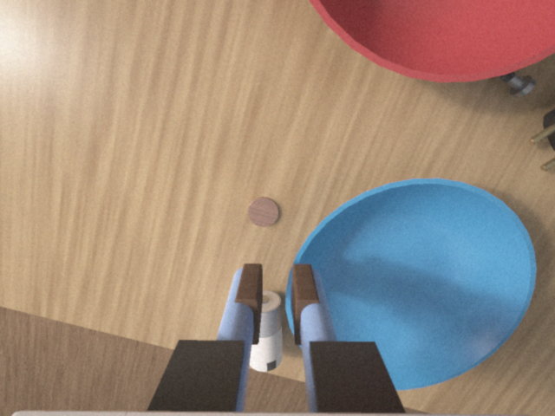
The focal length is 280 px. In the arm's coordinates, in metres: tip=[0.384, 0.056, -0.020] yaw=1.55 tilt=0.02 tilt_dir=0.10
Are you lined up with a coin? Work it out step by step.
Coin: pixel (263, 211)
Going straight down, the gripper lands at: (277, 245)
Error right in the picture ≈ -0.010 m
Error up in the picture ≈ 0.026 m
Picture right, in the arm's axes = (cos(yaw), sin(yaw)) = (cos(1.55), sin(1.55)) = (0.021, 1.000)
Picture up, in the arm's axes = (-sin(yaw), cos(yaw)) = (-1.000, 0.021)
Move = error right × picture right + error up × picture up = -0.010 × (0.021, 1.000) + 0.026 × (-1.000, 0.021) = (-0.026, -0.009) m
New position = tip + move = (0.384, 0.056) + (-0.026, -0.009) = (0.358, 0.047) m
Length of the move = √((-0.026)² + (-0.009)²) = 0.028 m
Lined up (within 0.02 m)? 0.028 ≥ 0.02, so no
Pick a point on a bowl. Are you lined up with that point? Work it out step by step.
Bowl: pixel (423, 276)
Going straight down, the gripper lands at: (277, 245)
Error right in the picture ≈ 0.103 m
Error up in the picture ≈ -0.021 m
Picture right, in the arm's axes = (cos(yaw), sin(yaw)) = (cos(1.55), sin(1.55)) = (0.021, 1.000)
Picture up, in the arm's axes = (-sin(yaw), cos(yaw)) = (-1.000, 0.021)
Move = error right × picture right + error up × picture up = 0.103 × (0.021, 1.000) + (-0.021) × (-1.000, 0.021) = (0.023, 0.103) m
New position = tip + move = (0.384, 0.056) + (0.023, 0.103) = (0.407, 0.159) m
Length of the move = √(0.023² + 0.103²) = 0.106 m
Lined up (within 0.02 m)? 0.106 ≥ 0.02, so no
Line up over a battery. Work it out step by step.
Battery: pixel (270, 334)
Going straight down, the gripper lands at: (277, 245)
Error right in the picture ≈ -0.005 m
Error up in the picture ≈ -0.054 m
Picture right, in the arm's axes = (cos(yaw), sin(yaw)) = (cos(1.55), sin(1.55)) = (0.021, 1.000)
Picture up, in the arm's axes = (-sin(yaw), cos(yaw)) = (-1.000, 0.021)
Move = error right × picture right + error up × picture up = -0.005 × (0.021, 1.000) + (-0.054) × (-1.000, 0.021) = (0.054, -0.006) m
New position = tip + move = (0.384, 0.056) + (0.054, -0.006) = (0.438, 0.050) m
Length of the move = √(0.054² + (-0.006)²) = 0.054 m
Lined up before moving (within 0.02 m)? 0.054 ≥ 0.02, so no
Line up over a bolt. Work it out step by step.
Bolt: pixel (519, 84)
Going straight down, the gripper lands at: (277, 245)
Error right in the picture ≈ 0.134 m
Error up in the picture ≈ 0.104 m
Picture right, in the arm's axes = (cos(yaw), sin(yaw)) = (cos(1.55), sin(1.55)) = (0.021, 1.000)
Picture up, in the arm's axes = (-sin(yaw), cos(yaw)) = (-1.000, 0.021)
Move = error right × picture right + error up × picture up = 0.134 × (0.021, 1.000) + 0.104 × (-1.000, 0.021) = (-0.101, 0.136) m
New position = tip + move = (0.384, 0.056) + (-0.101, 0.136) = (0.283, 0.192) m
Length of the move = √((-0.101)² + 0.136²) = 0.169 m
Lined up before moving (within 0.02 m)? 0.169 ≥ 0.02, so no
